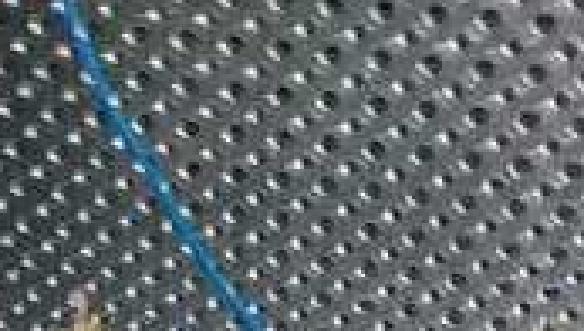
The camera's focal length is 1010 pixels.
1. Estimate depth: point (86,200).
462 mm
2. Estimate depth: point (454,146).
414 mm
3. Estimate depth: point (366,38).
400 mm
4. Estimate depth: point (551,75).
392 mm
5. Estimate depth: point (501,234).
429 mm
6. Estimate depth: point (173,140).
438 mm
